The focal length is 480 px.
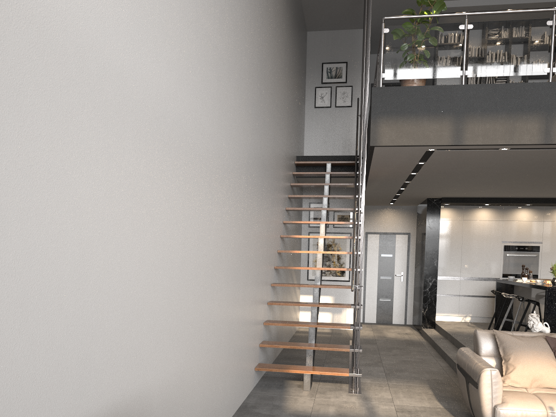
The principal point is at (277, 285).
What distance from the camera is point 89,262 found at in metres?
1.89

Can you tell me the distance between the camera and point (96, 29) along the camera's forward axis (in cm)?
189

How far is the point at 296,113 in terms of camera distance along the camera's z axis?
8270 mm

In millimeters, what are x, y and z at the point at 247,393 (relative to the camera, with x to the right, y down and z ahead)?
(-320, 1123, 4963)

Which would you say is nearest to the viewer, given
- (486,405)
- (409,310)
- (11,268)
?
(11,268)

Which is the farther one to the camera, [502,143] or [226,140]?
[502,143]

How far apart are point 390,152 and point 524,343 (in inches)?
95.7

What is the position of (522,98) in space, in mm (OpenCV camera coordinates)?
(2426, -1867, 4724)

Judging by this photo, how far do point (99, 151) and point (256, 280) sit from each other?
132 inches

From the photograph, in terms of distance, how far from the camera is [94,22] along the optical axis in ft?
6.13

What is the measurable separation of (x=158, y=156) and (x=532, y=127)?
396cm

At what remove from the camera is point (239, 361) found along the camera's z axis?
4.54m

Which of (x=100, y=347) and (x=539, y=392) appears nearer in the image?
(x=100, y=347)

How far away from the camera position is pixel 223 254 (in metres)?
3.86

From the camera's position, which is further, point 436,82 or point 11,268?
point 436,82

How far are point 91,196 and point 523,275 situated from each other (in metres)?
8.00

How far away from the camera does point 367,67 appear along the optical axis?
19.6 feet

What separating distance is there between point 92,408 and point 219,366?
192 centimetres

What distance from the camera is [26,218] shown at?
1519 millimetres

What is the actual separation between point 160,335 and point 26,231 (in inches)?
47.8

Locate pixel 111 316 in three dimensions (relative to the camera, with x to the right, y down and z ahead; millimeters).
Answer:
(-729, 136, 2081)

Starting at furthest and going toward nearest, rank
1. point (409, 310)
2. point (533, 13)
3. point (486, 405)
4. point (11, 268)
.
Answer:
point (409, 310) > point (533, 13) > point (486, 405) > point (11, 268)

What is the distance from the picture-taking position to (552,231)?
360 inches
